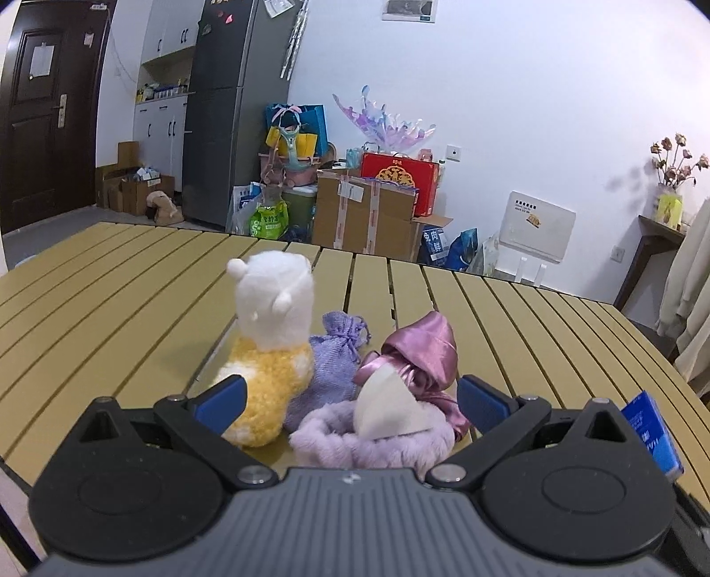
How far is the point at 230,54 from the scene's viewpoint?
1602 millimetres

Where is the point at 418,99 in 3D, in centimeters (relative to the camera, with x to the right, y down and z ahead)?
(41.1, -124.9, 180.8)

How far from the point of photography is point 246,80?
1.704 meters

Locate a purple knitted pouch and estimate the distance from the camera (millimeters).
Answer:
[333, 360], 286 millimeters

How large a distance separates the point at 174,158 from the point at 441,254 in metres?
2.364

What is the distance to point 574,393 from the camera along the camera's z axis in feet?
1.011

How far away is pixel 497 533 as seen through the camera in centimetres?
4.1

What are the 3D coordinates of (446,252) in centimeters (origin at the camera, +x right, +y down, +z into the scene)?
(54.6, -25.6, 188.1)

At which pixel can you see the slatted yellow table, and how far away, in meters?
(133, 311), 0.331 meters

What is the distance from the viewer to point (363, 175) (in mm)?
1683

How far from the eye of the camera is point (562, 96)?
1.417 meters

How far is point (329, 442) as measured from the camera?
17.2 cm

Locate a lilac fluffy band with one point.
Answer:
[337,444]

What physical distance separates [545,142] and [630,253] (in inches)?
35.16

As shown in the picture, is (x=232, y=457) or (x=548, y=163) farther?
(x=548, y=163)

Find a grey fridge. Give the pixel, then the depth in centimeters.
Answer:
[222, 111], 178.6 centimeters

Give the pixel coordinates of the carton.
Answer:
(650, 437)

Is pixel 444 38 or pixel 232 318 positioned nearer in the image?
pixel 232 318

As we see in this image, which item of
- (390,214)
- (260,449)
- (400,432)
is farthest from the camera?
(390,214)

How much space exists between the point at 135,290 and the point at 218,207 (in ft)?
6.224

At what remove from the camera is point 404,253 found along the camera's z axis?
160.2 cm

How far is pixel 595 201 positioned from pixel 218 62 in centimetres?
256.0
